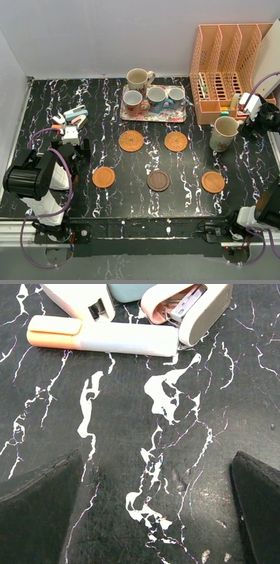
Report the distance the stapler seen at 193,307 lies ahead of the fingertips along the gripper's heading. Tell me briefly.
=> 3.3 in.
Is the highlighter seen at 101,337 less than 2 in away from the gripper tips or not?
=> No.
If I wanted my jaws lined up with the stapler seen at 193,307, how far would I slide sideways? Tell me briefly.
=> Estimate: 0.9 in to the right.
